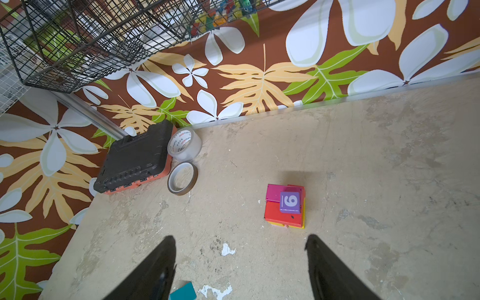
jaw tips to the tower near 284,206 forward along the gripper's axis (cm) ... 13.8
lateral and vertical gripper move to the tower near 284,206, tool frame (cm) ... 7.3 to the right; 10.9 down
